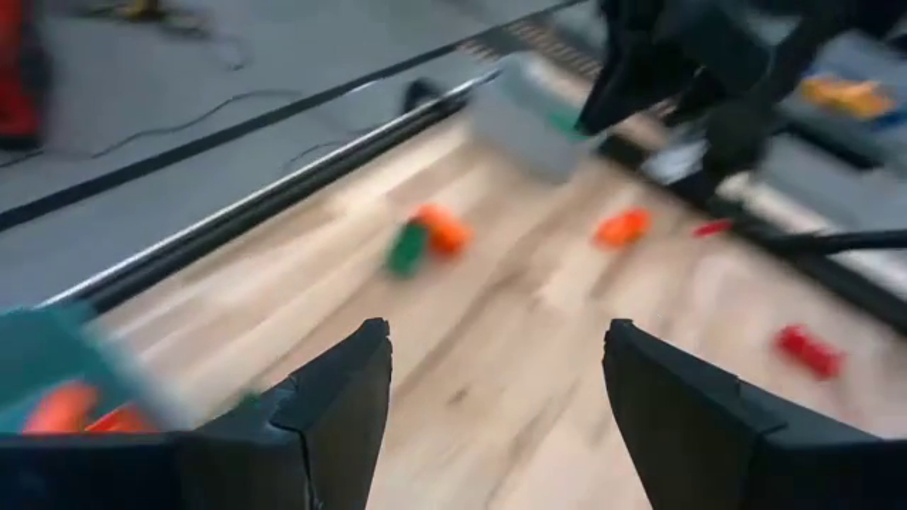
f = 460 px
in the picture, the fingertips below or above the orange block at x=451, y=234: below
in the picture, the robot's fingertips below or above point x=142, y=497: above
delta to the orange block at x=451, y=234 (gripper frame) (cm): 1.8 left, then 9.1 down, then 38.6 forward
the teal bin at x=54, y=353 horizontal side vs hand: left
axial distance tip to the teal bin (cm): 18.7
